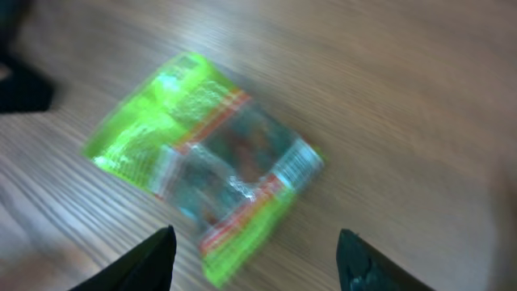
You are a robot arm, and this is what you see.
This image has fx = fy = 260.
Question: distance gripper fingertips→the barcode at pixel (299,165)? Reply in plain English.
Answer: The barcode at pixel (299,165) is located 12.1cm from the end effector's fingertips.

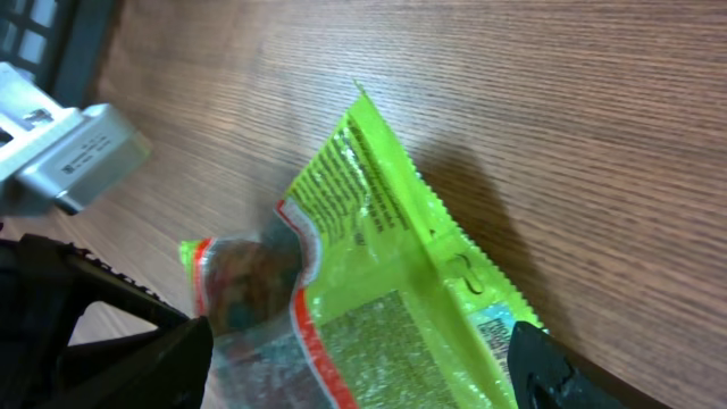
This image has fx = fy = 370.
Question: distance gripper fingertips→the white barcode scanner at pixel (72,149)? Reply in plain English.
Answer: The white barcode scanner at pixel (72,149) is located 12.7cm from the end effector's fingertips.

